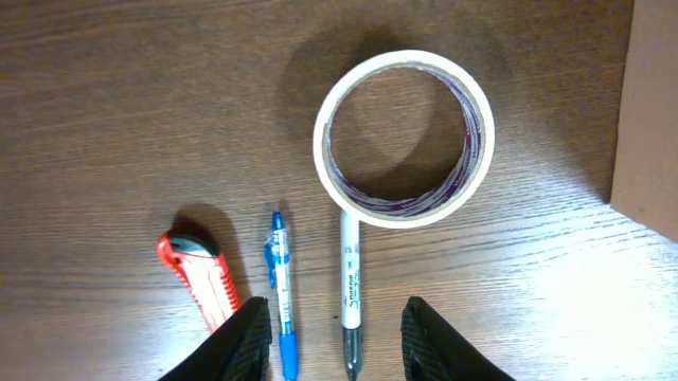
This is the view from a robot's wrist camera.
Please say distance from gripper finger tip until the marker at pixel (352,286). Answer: 12.4 cm
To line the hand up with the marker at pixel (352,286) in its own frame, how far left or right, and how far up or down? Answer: right by 0.8 cm / down by 7.7 cm
